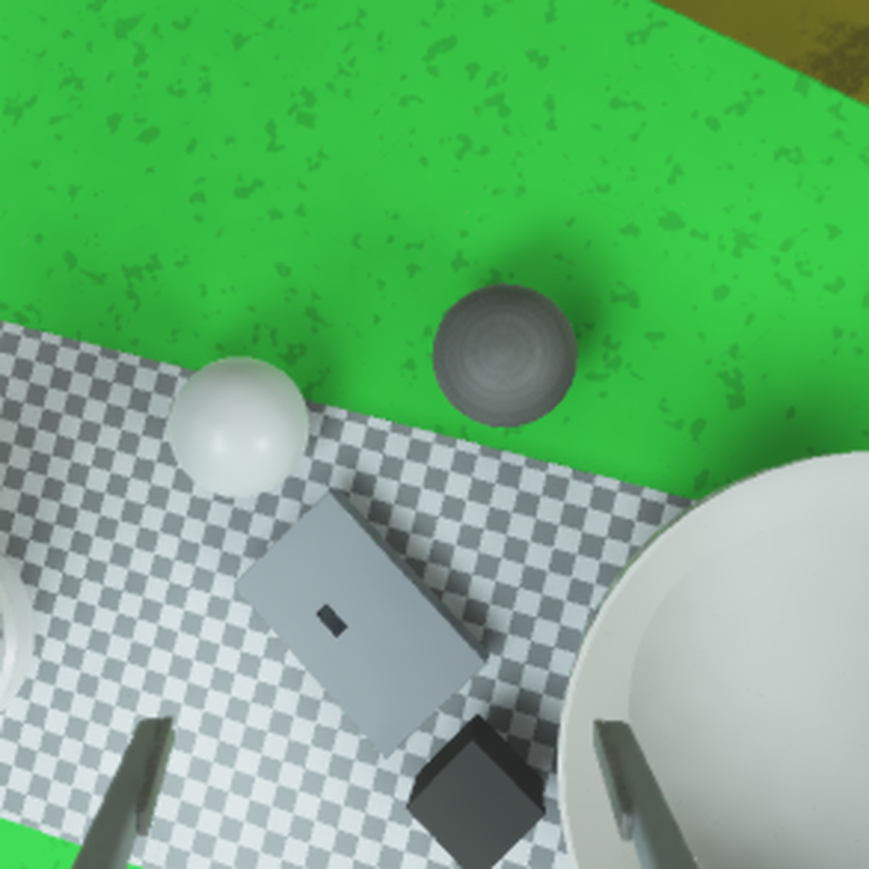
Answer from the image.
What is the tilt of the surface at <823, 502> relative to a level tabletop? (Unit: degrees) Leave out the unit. 59
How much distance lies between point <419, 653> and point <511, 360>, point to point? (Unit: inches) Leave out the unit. 4.9
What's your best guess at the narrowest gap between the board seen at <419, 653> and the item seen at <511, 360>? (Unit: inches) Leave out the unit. 2.4
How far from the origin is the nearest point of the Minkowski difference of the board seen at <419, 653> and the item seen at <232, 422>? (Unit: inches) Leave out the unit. 0.6
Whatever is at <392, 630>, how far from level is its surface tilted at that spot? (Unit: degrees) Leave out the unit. 0
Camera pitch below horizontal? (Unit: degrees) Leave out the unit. 85
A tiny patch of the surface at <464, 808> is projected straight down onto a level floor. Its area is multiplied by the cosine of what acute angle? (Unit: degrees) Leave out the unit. 0
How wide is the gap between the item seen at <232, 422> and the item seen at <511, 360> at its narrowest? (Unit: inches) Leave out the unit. 2.1
